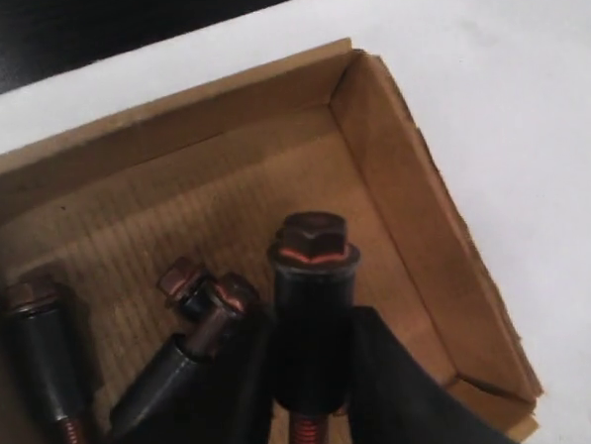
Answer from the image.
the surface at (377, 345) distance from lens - 0.09 m.
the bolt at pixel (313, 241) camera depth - 0.10 m.
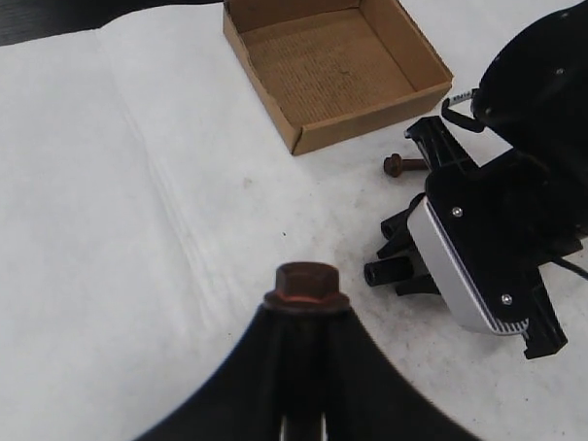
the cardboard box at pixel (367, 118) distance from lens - 0.40 m.
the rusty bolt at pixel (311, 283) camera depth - 0.11 m.
